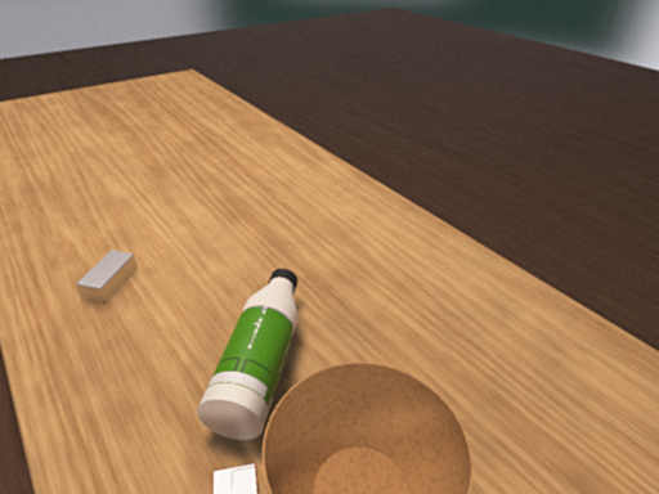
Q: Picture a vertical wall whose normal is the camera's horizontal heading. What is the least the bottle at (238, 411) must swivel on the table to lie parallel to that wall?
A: 80 deg
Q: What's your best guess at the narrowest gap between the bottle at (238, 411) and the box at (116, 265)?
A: 0.16 m
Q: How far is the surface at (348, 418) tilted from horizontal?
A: 52 deg
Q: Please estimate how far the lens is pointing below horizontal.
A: 37 deg
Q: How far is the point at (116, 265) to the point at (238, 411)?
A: 0.26 m
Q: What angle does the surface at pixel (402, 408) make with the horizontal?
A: 66 deg
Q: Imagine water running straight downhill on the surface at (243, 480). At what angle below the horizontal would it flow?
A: 0 deg
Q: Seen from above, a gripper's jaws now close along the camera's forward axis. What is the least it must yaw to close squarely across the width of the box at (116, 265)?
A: 76 deg
